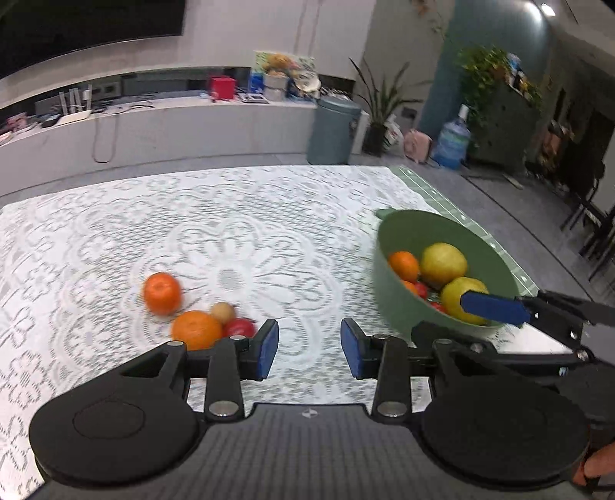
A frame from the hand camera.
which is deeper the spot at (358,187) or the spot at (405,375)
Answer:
spot at (358,187)
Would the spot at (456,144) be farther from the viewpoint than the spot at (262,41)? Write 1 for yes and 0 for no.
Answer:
1
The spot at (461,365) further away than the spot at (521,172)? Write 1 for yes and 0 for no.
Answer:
0
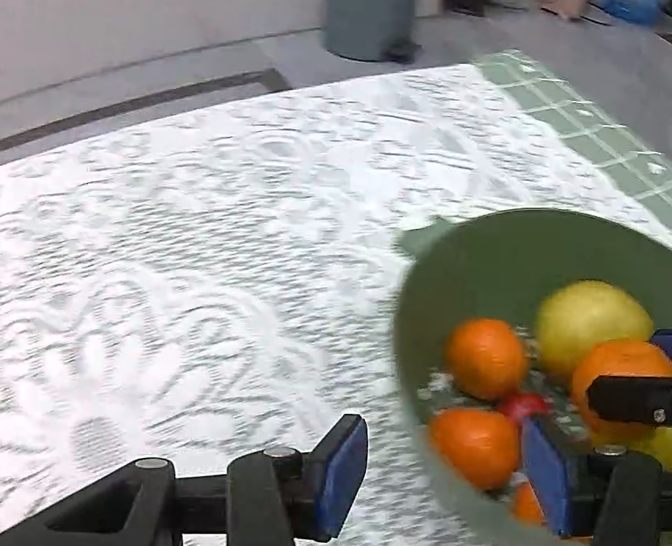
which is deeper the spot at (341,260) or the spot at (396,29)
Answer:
spot at (396,29)
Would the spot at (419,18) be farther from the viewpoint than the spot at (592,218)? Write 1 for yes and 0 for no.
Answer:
1
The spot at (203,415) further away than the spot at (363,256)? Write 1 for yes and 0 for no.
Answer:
0
